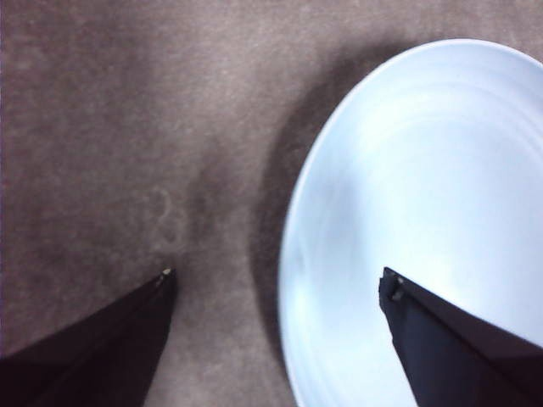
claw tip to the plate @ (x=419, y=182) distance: 3.4 inches
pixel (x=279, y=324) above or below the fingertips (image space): below
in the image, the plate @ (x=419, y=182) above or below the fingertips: above
